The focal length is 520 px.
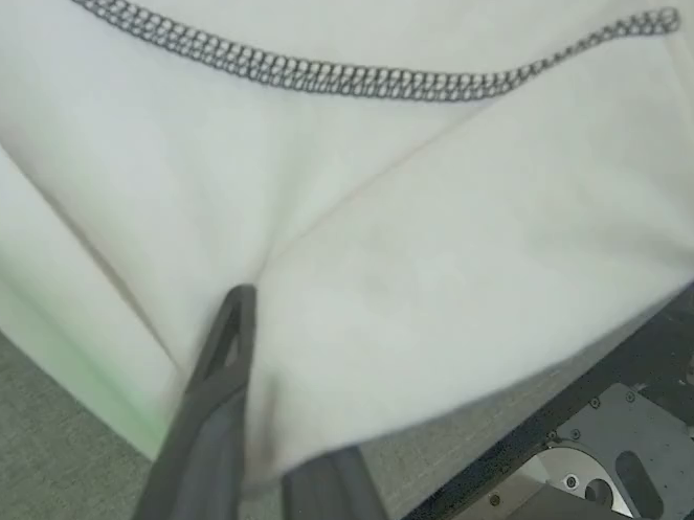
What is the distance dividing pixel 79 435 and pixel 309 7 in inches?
4.62

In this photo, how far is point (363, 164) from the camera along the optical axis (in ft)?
0.412

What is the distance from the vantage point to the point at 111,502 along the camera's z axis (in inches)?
4.52

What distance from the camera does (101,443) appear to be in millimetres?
113

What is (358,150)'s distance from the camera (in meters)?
0.125

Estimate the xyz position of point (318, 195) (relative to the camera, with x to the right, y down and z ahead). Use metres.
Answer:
(-0.007, -0.015, 0.120)

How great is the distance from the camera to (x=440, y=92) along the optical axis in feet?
0.446

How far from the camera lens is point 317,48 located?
125 mm

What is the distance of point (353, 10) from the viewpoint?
0.128 m

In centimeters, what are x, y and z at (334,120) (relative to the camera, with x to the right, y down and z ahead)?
(-0.3, -3.3, 12.4)

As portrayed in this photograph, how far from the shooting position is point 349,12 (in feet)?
0.419

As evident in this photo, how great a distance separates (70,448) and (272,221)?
72 millimetres

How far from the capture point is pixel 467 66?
0.457ft

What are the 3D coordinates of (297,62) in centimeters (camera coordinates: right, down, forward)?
(-1.2, -4.8, 12.3)
